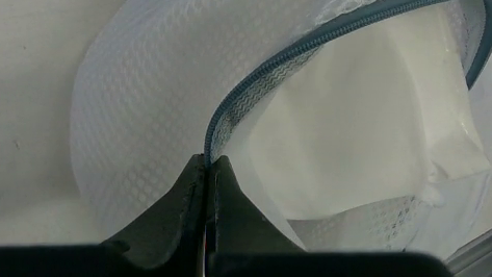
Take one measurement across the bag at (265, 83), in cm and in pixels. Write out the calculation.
Actual size: about 17.5 cm
Edge pixels: (79, 70), (466, 97)
Size in the image = sqrt((466 - 79)^2 + (97 - 70)^2) = 388 px
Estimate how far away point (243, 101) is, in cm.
13.7
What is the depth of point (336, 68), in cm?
18.1
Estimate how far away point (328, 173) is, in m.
0.19
